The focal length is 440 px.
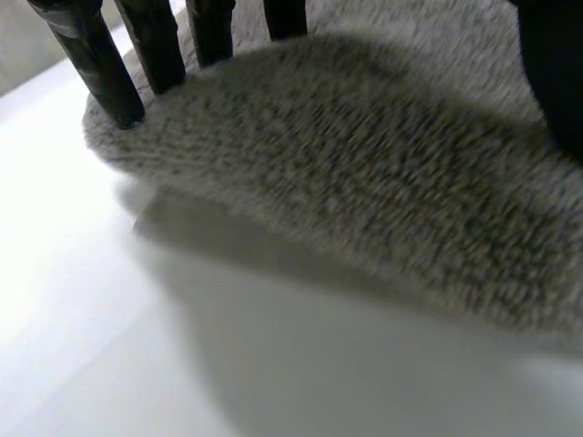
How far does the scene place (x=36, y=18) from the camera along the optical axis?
553 millimetres

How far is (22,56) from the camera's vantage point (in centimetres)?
55.6

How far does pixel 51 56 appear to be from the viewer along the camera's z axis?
574mm

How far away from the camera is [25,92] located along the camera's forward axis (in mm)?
513
